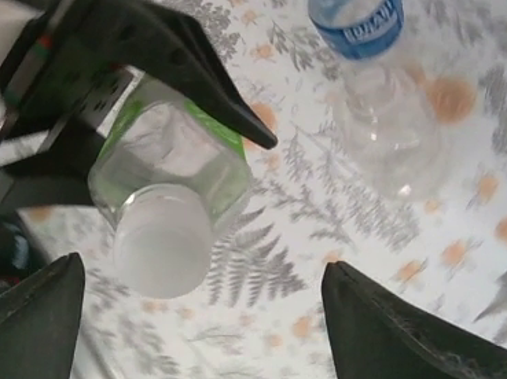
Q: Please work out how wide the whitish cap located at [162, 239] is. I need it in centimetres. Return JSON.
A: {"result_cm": 3.2}
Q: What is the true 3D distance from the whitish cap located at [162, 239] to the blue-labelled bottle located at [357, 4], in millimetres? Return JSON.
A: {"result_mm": 262}
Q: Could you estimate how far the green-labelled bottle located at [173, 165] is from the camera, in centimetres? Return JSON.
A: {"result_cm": 20.8}
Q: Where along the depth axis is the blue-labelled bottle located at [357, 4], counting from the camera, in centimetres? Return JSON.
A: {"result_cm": 35.9}
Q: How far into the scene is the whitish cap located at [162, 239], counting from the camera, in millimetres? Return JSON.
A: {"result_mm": 171}
